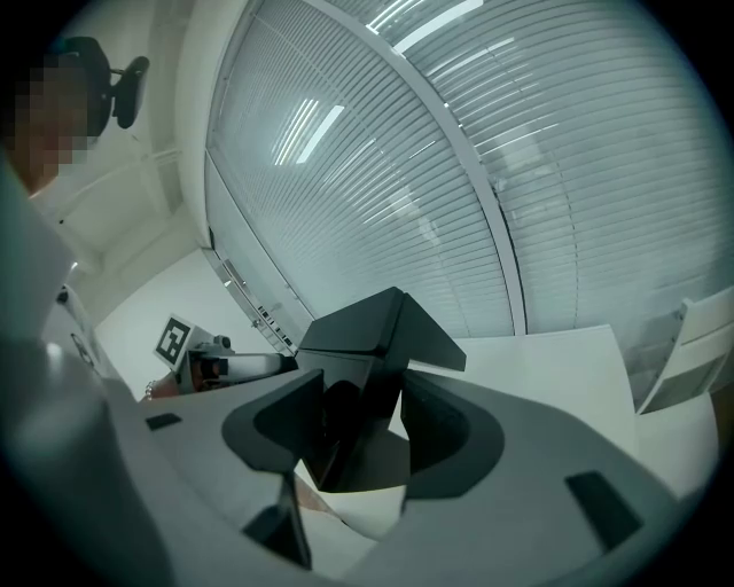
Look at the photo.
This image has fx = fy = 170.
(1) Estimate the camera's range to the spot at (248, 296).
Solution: 248.1cm
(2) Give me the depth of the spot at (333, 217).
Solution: 57.9cm
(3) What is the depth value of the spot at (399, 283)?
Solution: 59.7cm
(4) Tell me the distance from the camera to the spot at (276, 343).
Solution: 266.3cm
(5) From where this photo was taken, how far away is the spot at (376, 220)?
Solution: 50.1cm
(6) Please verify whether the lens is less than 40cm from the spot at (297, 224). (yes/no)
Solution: No
